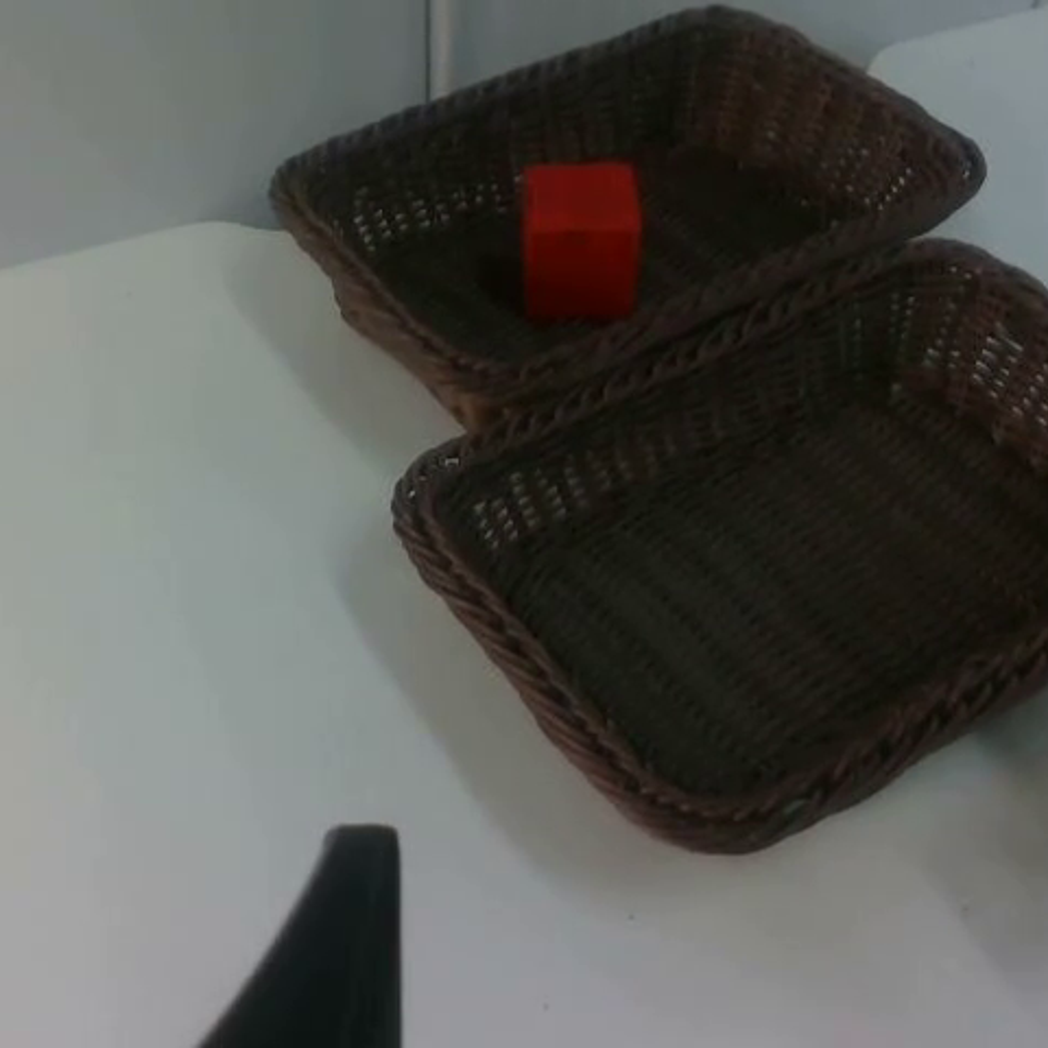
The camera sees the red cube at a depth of 0.592 metres.
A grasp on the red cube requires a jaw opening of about 0.050 metres.
